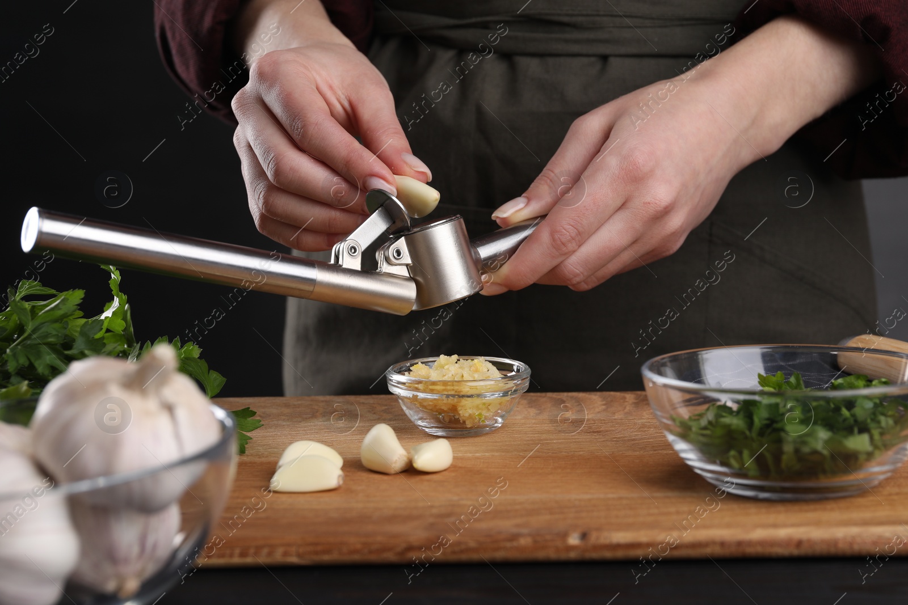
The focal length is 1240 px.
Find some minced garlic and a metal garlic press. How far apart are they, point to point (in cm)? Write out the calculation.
Minced garlic: at (452, 387), depth ≈ 48.2 cm
Metal garlic press: at (349, 276), depth ≈ 44.8 cm
Gap in the image plane ≈ 5.6 cm
Depth gap = 48.2 − 44.8 = 3.4 cm
Distance = √(gap in the image plane² + depth gap²) = √(5.6² + 3.4²) = 6.6 cm
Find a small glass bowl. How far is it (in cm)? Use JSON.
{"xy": [459, 396], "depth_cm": 47.7}
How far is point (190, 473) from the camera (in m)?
0.32
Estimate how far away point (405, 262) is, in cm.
46.5
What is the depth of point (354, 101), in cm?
50.6
